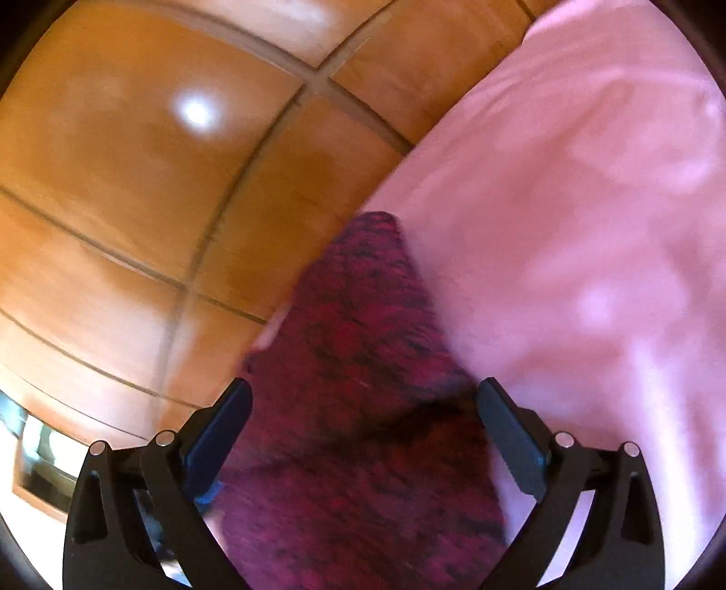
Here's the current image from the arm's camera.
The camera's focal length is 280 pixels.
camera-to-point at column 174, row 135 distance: 28 centimeters
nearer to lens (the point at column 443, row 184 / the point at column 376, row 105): The point at column 443, row 184
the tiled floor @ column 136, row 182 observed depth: 30 centimeters
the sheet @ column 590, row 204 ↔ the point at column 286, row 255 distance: 42 centimeters
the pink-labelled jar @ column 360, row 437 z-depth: No pink-labelled jar in this image
